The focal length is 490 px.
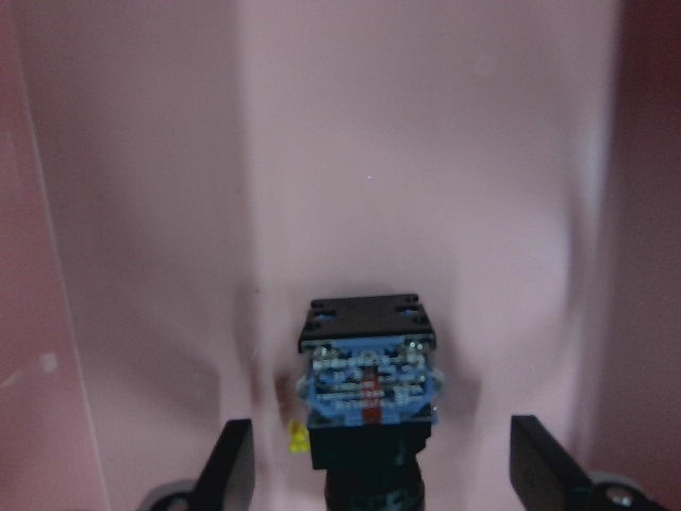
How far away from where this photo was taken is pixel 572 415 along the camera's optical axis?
159mm

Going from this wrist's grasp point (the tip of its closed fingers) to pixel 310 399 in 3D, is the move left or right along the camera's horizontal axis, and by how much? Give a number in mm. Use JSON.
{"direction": "left", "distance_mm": 20}

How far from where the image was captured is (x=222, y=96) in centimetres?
13.2

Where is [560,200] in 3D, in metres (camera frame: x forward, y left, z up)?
(0.140, -0.062, 0.016)

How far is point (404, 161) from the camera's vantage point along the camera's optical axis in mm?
137

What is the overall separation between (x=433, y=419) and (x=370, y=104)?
8.5cm

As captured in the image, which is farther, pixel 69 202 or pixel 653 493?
pixel 653 493

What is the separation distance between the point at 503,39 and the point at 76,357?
0.153m

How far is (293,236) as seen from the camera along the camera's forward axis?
5.63 inches

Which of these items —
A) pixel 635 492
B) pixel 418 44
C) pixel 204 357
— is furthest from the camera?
pixel 204 357

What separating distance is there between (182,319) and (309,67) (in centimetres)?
8.2

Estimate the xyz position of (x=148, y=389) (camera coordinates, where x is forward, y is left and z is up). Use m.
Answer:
(0.155, 0.061, -0.041)

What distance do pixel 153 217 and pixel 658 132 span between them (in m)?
0.141

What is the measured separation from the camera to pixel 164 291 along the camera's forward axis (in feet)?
0.479

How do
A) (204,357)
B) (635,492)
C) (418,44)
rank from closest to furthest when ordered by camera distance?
(635,492) → (418,44) → (204,357)

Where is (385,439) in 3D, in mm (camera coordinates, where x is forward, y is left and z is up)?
(127, -11, -47)

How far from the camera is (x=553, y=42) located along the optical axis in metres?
0.128

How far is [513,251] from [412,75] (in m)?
0.058

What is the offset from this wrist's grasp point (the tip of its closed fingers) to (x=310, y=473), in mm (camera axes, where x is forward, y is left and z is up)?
(5, 23, -15)

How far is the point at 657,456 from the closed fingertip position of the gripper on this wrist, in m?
0.093

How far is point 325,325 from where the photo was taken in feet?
0.426

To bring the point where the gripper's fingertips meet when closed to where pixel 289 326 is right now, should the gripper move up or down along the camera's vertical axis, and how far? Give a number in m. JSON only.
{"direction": "up", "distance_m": 0.037}

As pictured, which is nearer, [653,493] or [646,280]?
[646,280]

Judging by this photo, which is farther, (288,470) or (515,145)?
(288,470)

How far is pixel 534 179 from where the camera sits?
13.8cm

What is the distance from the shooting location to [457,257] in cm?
14.5

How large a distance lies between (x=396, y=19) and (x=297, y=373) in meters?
0.105
